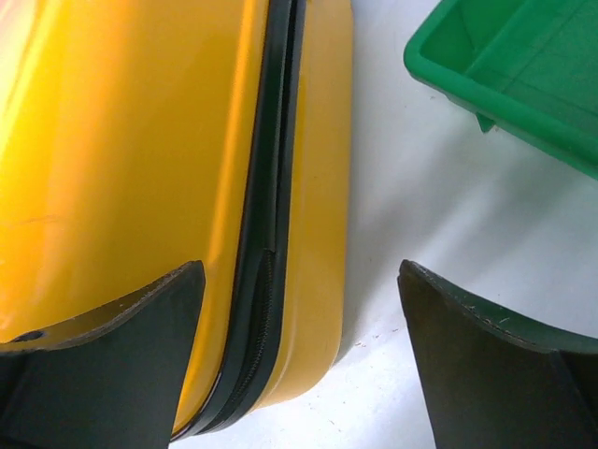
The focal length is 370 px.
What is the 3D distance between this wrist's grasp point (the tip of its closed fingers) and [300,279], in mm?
55

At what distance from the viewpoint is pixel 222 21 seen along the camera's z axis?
171 mm

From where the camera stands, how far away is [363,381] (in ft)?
0.91

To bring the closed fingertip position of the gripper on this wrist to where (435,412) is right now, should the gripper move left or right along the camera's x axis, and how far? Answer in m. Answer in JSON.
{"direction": "right", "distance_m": 0.042}

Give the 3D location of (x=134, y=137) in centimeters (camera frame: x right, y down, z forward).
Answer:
(-6.4, -3.2, 13.9)

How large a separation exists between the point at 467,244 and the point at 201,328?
19.8 cm

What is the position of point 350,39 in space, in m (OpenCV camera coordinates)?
(0.047, -0.174, 0.352)

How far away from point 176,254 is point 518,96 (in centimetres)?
26.1

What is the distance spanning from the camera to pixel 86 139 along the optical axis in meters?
0.13

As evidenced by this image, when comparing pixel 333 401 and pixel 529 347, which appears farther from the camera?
pixel 333 401

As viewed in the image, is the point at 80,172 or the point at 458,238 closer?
the point at 80,172

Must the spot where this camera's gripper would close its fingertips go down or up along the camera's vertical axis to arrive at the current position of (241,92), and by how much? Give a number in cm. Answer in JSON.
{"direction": "up", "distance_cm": 7.5}

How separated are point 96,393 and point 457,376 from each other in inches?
3.30

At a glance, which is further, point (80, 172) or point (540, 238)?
point (540, 238)

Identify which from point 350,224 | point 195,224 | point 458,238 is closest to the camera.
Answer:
point 195,224

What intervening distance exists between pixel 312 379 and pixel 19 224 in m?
0.18

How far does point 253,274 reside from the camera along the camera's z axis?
159 millimetres

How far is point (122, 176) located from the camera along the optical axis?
13.3 centimetres

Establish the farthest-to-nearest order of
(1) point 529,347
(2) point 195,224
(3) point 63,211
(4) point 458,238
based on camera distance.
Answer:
(4) point 458,238
(2) point 195,224
(3) point 63,211
(1) point 529,347

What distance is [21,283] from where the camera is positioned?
0.12 meters

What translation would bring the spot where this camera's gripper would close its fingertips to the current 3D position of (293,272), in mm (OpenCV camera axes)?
(-3, 10, 46)

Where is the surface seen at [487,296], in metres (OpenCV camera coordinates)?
(0.125, 0.051, 0.245)

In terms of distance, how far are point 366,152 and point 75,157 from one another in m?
0.24

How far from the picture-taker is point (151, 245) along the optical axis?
5.32 inches

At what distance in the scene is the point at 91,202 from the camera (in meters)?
0.13

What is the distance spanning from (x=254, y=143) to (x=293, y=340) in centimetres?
10.4

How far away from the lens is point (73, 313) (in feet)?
0.38
